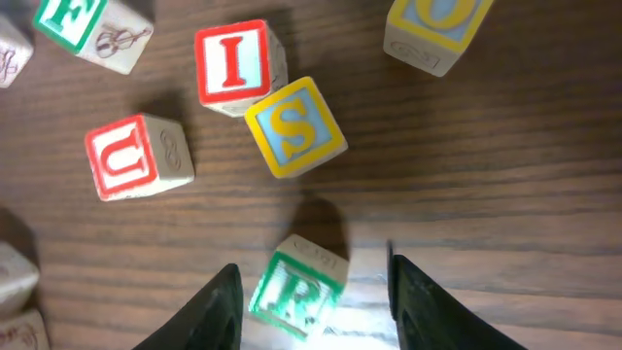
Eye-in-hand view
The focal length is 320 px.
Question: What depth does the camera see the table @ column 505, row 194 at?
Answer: 13.4 cm

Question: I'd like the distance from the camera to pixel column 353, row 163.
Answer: 14.5 cm

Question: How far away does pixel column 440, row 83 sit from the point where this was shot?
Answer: 13.8 cm

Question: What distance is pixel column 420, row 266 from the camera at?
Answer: 14.0 cm

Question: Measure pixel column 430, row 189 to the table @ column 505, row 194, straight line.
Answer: 3.1 cm

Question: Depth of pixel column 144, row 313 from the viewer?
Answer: 16.5 cm

